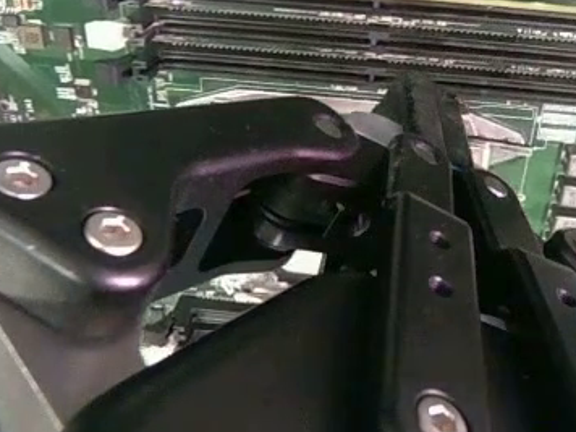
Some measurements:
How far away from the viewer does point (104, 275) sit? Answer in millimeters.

The camera is 69 millimeters from point (104, 275).

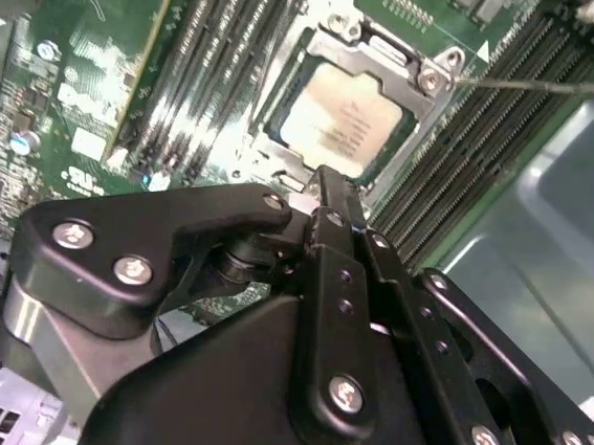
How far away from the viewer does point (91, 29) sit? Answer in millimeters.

The camera is 169 millimeters from point (91, 29).

